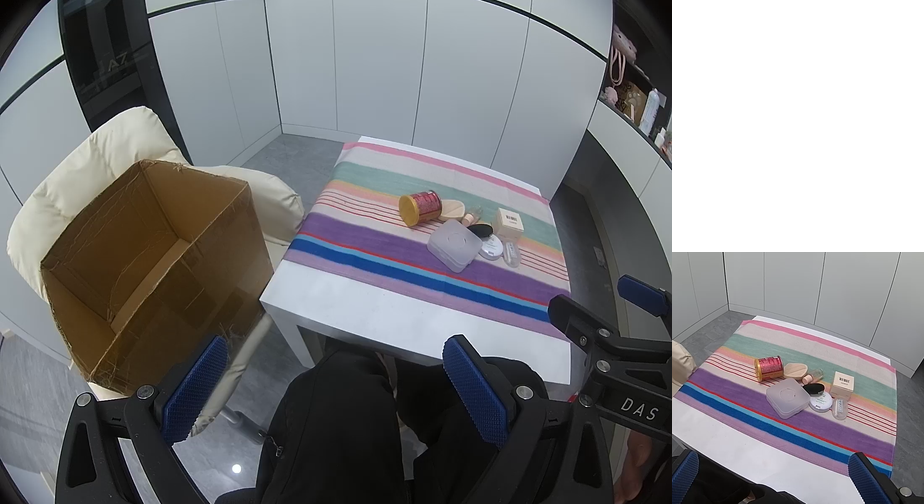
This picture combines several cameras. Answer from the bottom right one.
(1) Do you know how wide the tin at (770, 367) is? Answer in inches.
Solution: about 2.7 in
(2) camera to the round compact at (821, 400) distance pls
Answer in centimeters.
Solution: about 40.7 cm
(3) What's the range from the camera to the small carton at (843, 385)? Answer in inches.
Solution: about 15.7 in
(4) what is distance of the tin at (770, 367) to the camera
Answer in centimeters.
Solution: about 42.3 cm
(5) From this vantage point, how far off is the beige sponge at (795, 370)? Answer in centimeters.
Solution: about 45.5 cm
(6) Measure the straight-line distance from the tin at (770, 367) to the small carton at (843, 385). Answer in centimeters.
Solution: about 17.8 cm
